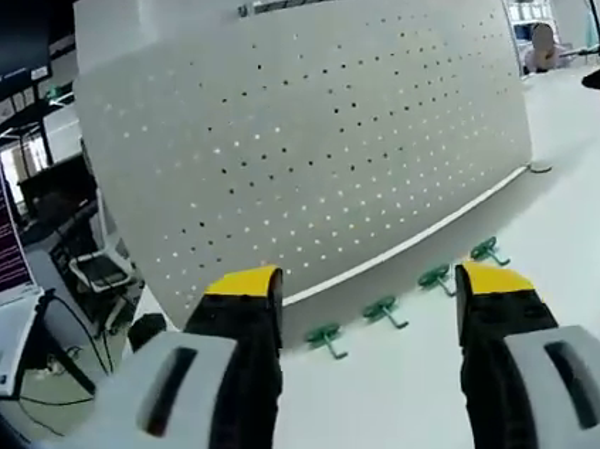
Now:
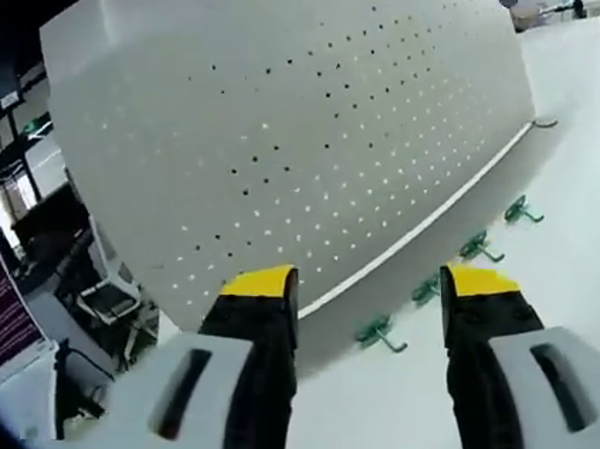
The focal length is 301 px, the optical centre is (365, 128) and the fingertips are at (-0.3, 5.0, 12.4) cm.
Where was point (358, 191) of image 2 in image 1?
[335, 207]
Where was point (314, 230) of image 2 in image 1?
[289, 235]
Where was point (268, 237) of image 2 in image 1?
[247, 234]
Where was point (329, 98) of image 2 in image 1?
[337, 114]
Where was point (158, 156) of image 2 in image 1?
[167, 149]
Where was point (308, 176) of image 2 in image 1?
[291, 185]
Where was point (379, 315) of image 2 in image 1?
[332, 323]
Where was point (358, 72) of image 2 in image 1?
[365, 94]
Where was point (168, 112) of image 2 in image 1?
[177, 112]
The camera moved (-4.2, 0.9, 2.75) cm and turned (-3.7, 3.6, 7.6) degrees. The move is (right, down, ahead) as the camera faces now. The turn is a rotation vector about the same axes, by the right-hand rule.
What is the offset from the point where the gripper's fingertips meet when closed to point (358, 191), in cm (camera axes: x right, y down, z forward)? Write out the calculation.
In image 1: (335, 207)
Lens distortion: small
Corrected for the turn = (335, 207) rotated by (3.7, -3.6, -7.6) degrees = (326, 192)
Shift in x = 326 - 358 = -32 px
Pixels from centre = 326 - 365 = -39 px
Depth = (focal length * move right - pixels from centre * move ahead) / shift = (301 * (-4.2) - (-39) * 2.75) / (-32) = (-1264.2 - (-107.25)) / (-32) = -1156.95 / (-32) = 36.2 cm
Right of the camera: about -0.9 cm
Down from the camera: about 7.8 cm
From the fingertips = (right, down, depth) - fingertips = (-0.9, 7.8, 36.2) - (-0.3, 5.0, 12.4) = (-0.6, 2.8, 23.8) cm
Would closing now pinch that exact spot? no
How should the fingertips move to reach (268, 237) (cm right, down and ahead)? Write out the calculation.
In image 1: (247, 234)
Lens distortion: too large to triangulate
Depth by eye: about 29.9 cm
Right of the camera: about -10.5 cm
Down from the camera: about 11.8 cm
From the fingertips = (right, down, depth) - fingertips = (-10.5, 11.8, 29.9) - (-0.3, 5.0, 12.4) = (-10.2, 6.8, 17.5) cm
Would closing now pinch that exact spot? no
